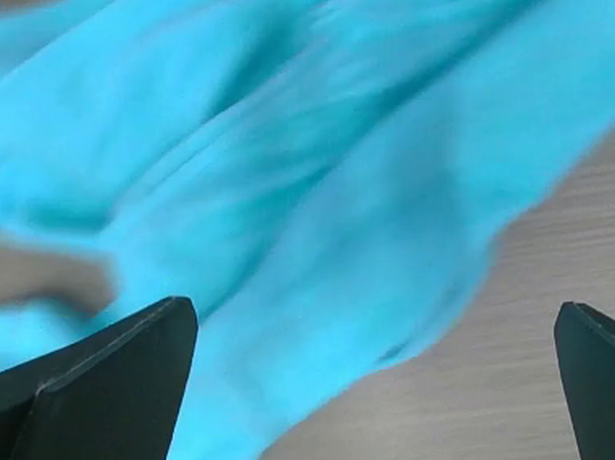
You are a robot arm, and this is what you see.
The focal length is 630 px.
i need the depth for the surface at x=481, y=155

24.7 cm

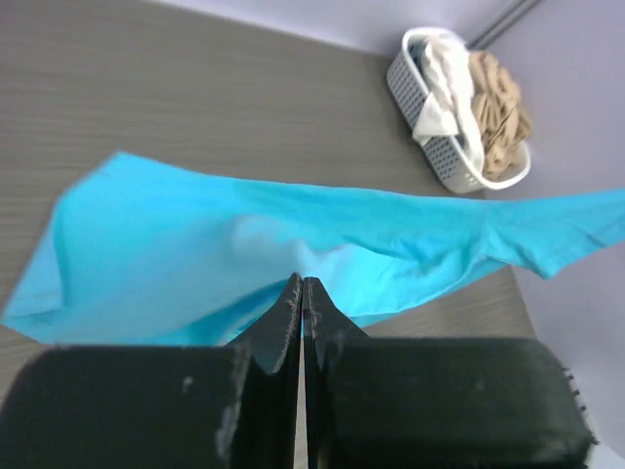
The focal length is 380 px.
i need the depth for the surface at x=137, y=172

46.4 cm

